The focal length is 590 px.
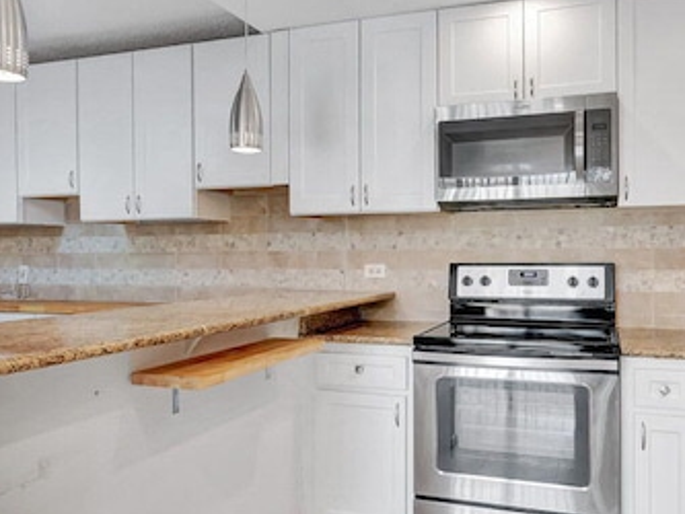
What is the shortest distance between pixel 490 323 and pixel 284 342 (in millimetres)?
947

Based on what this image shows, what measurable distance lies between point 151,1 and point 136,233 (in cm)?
140

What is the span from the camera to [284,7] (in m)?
2.63

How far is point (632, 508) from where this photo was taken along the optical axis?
201 cm

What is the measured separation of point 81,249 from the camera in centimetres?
396

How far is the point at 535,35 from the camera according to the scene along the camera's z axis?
238cm

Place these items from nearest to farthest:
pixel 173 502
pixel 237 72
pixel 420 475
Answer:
pixel 173 502 < pixel 420 475 < pixel 237 72

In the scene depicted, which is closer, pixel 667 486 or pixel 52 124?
pixel 667 486

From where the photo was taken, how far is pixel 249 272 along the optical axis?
3434mm

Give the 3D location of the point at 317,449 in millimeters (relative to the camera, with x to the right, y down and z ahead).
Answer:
(-89, 818, 2540)

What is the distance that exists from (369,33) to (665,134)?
137 cm

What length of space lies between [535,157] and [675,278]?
85 centimetres

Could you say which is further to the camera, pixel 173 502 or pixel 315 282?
pixel 315 282

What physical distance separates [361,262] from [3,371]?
2091mm

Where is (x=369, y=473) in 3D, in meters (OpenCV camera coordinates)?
(0.12, 0.90, 2.44)

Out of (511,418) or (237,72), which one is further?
(237,72)

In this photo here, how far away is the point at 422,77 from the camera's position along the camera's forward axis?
260 centimetres

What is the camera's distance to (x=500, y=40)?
2437 mm

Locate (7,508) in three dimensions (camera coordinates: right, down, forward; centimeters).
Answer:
(-70, 54, 137)

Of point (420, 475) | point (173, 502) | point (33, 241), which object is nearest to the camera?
point (173, 502)

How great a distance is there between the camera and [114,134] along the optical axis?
333cm

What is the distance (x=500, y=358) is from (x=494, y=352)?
0.03 metres

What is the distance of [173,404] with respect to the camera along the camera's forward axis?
183 cm
